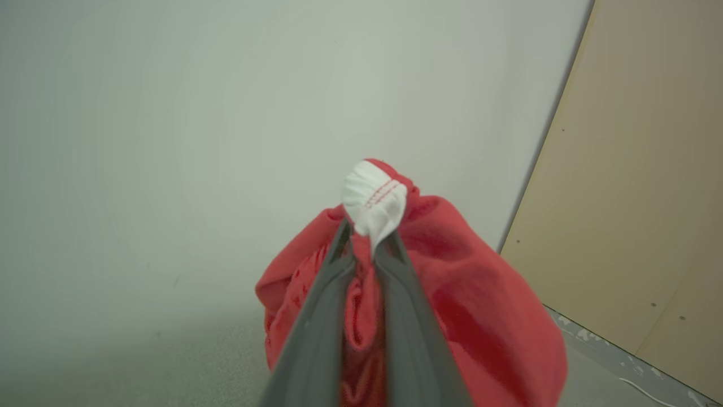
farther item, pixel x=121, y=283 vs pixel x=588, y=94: pixel x=588, y=94
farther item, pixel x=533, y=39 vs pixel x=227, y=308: pixel x=533, y=39
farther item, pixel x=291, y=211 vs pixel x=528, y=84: pixel x=528, y=84
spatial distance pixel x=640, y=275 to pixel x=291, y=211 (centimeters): 96
